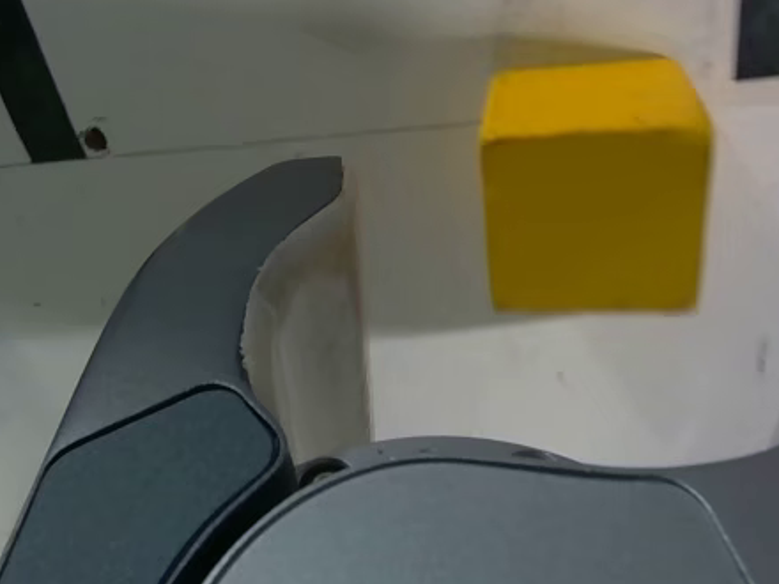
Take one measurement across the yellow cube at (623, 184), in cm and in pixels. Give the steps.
Real size ≈ 3.6 cm
Endpoints: (485, 187), (708, 183)
Apparent size = √((708 − 485)² + (187 − 183)²) = 223 px
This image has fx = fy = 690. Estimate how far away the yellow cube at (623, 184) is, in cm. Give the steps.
Distance from the camera = focal length × real size ÷ apparent size = 690 × 3.6 ÷ 223 = 11.1 cm
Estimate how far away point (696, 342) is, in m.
0.181
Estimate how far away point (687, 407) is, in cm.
19.2
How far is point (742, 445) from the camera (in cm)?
19.4
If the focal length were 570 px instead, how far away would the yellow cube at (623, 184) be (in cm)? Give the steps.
Distance from the camera = focal length × real size ÷ apparent size = 570 × 3.6 ÷ 223 = 9.2 cm
